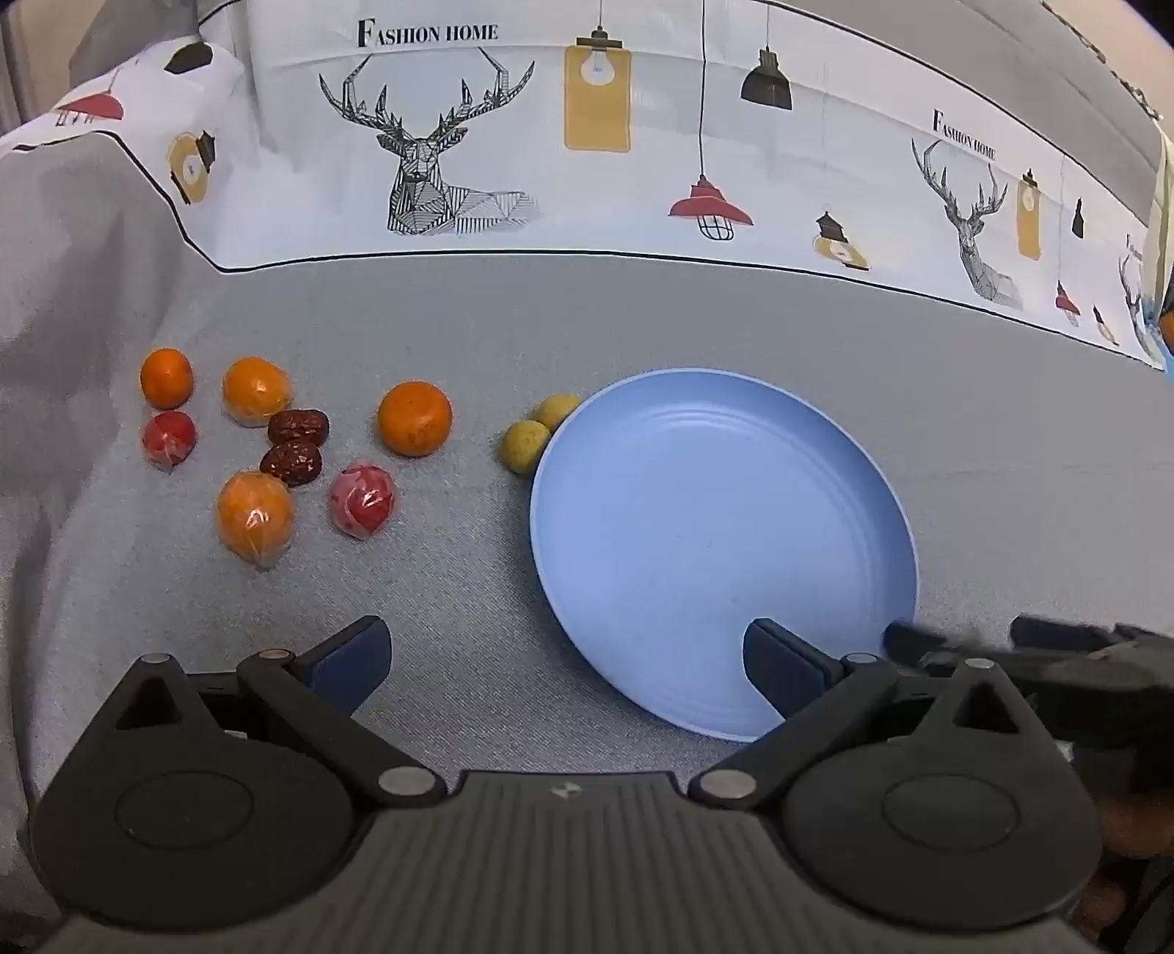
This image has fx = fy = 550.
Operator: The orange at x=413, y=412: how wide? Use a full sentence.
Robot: The estimated width of the orange at x=413, y=412 is 0.038 metres.
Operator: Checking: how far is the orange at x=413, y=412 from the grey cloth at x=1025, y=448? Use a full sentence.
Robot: Measured point to point, the orange at x=413, y=412 and the grey cloth at x=1025, y=448 are 0.476 metres apart.
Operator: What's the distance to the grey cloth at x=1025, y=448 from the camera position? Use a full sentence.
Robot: By my estimate, the grey cloth at x=1025, y=448 is 0.350 metres from the camera.
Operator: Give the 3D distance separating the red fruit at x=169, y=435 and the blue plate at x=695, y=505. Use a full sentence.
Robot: Between the red fruit at x=169, y=435 and the blue plate at x=695, y=505, the distance is 0.287 metres.
